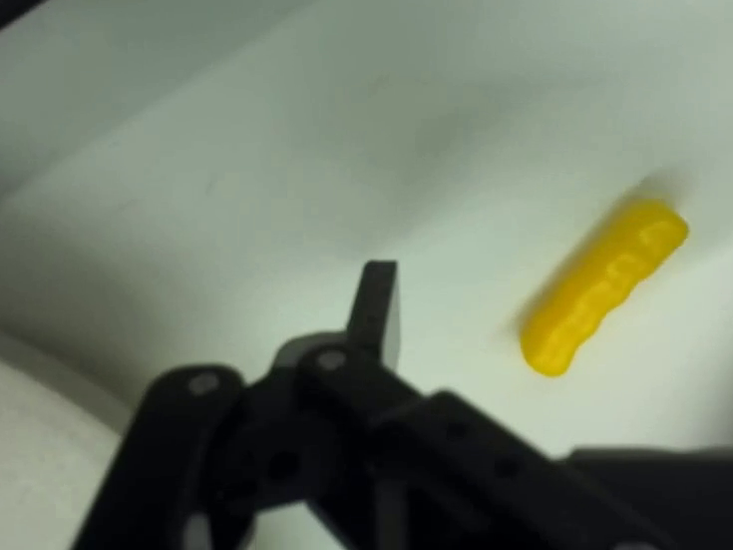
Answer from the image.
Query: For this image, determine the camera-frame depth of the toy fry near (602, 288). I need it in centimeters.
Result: 18.6 cm
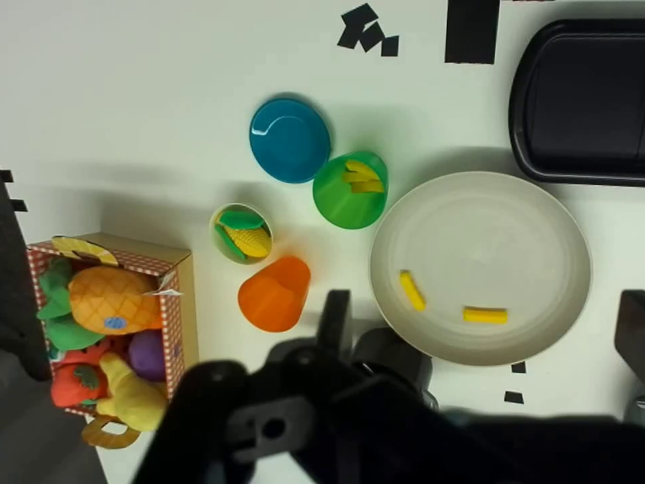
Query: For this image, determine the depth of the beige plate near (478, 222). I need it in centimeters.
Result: 56.4 cm
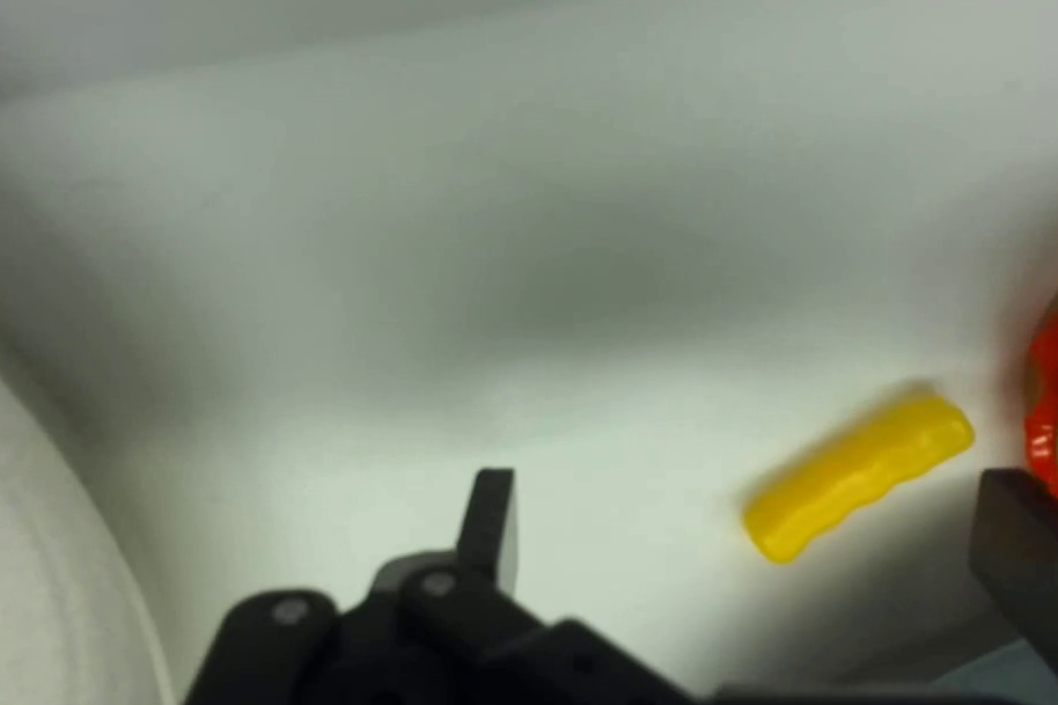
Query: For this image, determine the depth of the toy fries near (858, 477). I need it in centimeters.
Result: 18.9 cm
